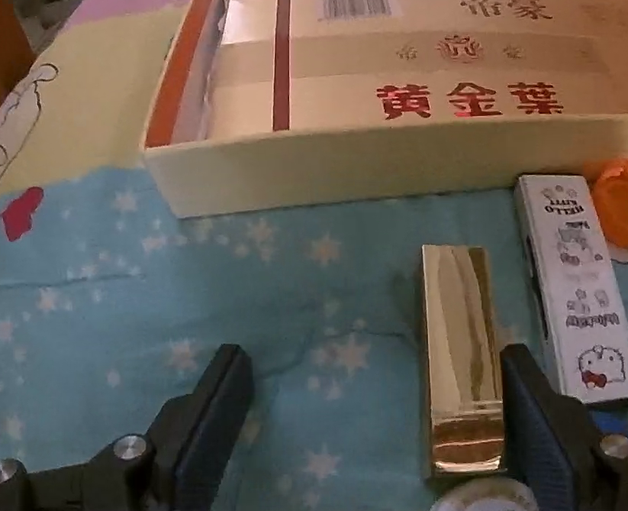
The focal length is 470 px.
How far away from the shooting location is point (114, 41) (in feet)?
0.739

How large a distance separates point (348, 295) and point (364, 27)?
0.435ft

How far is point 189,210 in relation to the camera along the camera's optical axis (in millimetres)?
150

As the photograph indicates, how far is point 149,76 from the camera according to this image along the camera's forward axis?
20.2 cm

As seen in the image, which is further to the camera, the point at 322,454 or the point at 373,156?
the point at 373,156

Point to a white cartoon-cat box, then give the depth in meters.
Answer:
(580, 287), 0.116 meters

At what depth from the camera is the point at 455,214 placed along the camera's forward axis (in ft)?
0.472

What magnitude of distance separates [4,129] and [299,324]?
0.610 feet

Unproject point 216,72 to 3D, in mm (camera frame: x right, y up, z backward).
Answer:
(-44, 78, -189)

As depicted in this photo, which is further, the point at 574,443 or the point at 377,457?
the point at 377,457

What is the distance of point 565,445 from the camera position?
0.072 meters

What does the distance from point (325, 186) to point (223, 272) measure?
0.134 feet

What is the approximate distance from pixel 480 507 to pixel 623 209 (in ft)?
0.343

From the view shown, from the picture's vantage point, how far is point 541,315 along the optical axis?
0.394 feet

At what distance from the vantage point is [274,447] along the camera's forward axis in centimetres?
11.3

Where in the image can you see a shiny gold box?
(462, 356)

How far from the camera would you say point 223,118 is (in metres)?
0.175

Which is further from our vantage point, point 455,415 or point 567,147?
point 567,147

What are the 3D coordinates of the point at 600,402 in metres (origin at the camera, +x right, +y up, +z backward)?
(0.071, -0.039, -0.099)
